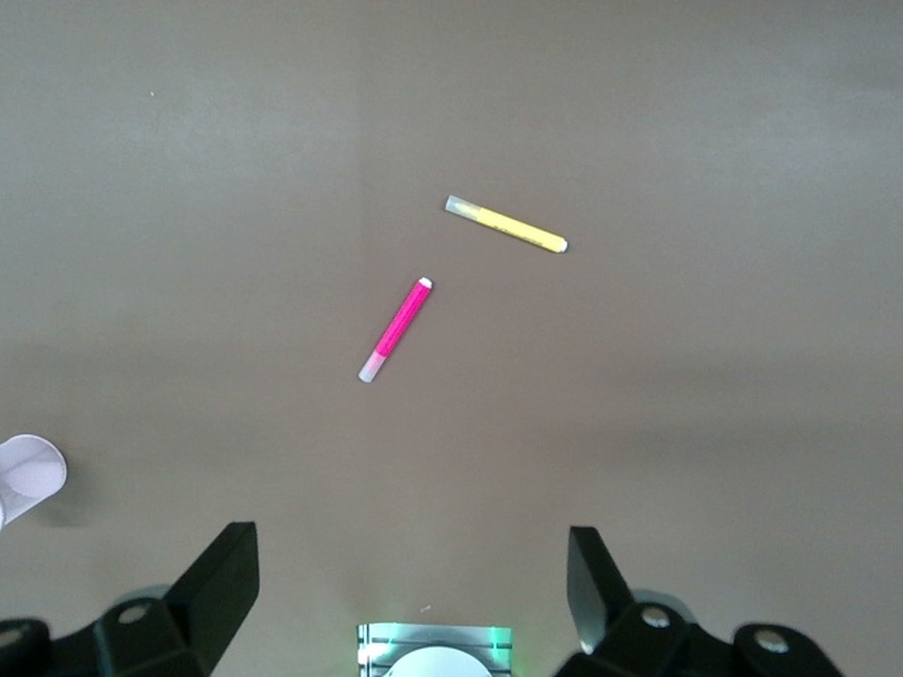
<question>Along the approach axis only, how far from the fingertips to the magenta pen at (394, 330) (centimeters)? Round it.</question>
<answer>44 cm.</answer>
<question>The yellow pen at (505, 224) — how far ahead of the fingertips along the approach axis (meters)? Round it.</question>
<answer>0.42 m.</answer>
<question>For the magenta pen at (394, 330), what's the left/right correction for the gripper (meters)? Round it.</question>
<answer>Left by 0.05 m.</answer>
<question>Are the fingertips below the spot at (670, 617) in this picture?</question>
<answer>No.</answer>
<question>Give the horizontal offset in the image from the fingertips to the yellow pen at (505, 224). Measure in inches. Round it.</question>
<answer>Right by 3 in.</answer>
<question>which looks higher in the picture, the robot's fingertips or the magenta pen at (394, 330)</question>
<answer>The magenta pen at (394, 330).</answer>
